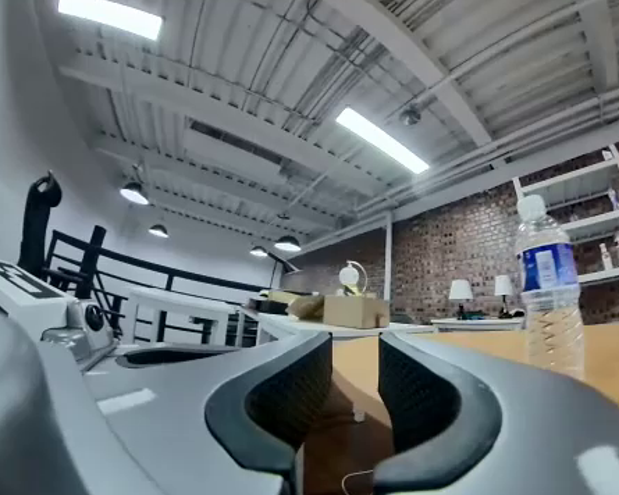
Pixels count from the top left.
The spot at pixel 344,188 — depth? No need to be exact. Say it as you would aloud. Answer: three hundred seventy-six centimetres
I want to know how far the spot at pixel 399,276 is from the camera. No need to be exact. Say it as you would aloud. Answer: three hundred eleven centimetres
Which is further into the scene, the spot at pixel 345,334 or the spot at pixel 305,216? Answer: the spot at pixel 305,216
